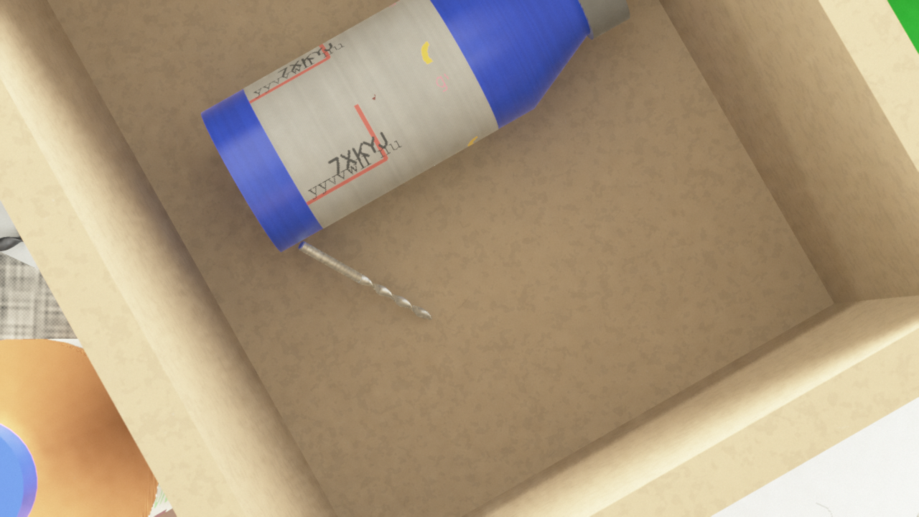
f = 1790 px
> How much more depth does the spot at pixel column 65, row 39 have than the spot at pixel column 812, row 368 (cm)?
12.6
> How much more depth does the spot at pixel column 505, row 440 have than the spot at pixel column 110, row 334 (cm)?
16.5
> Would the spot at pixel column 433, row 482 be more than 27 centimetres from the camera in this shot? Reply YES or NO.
YES
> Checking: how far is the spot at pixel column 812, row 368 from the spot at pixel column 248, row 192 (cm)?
17.8
